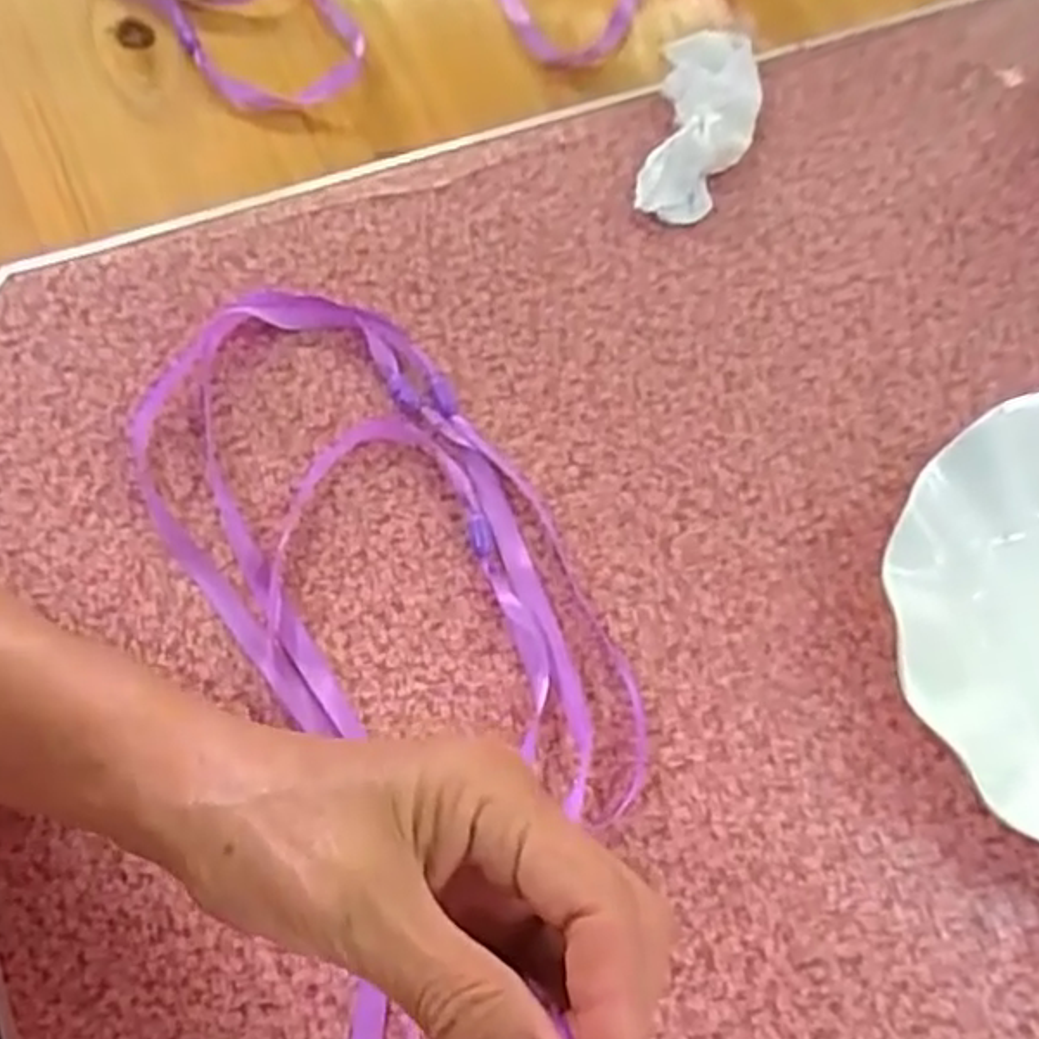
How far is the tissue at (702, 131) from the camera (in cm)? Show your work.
Opposite edges: (726, 30), (678, 227)
Real size ≈ 9.0 cm
Size in pixels = √((726 - 678)² + (227 - 30)²) = 203 px
Focal length ≈ 1000 px
Distance from the camera = focal length × real size / size in pixels = 1000 × 9.0 / 203 = 44.3 cm
